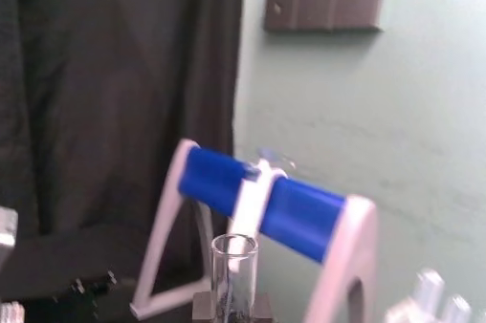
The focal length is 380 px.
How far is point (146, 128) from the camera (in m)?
0.859
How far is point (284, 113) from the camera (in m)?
0.868
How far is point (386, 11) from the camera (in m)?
0.666
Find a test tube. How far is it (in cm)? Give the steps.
Location: (228, 245)
Endpoints: (213, 307), (253, 307)
Size in the image = 253 − 213 = 40 px
Real size ≈ 1.5 cm
Distance = focal length × real size ÷ size in the image = 380 × 1.5 ÷ 40 = 14.2 cm
